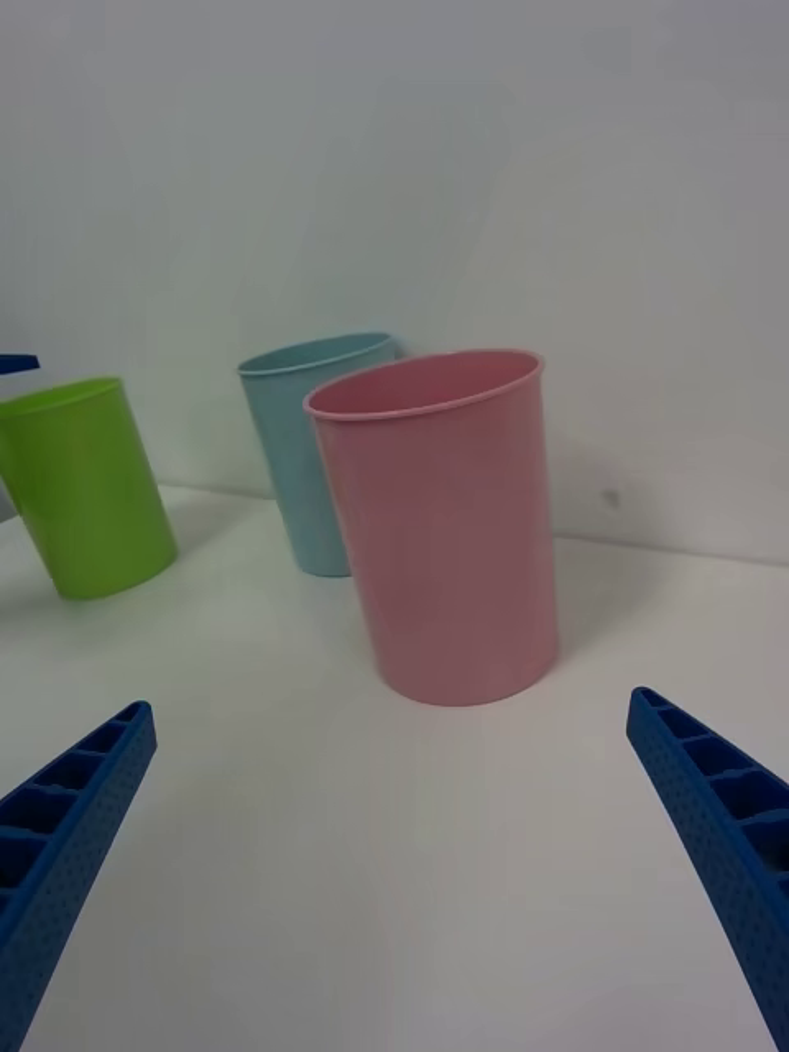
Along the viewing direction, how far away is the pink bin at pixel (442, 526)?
38.7 cm
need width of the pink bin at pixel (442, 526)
13.4 cm
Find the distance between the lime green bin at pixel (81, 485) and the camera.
67.7 cm
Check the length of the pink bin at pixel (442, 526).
26.5 cm
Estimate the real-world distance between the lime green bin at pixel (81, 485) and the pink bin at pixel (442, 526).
46.1 cm
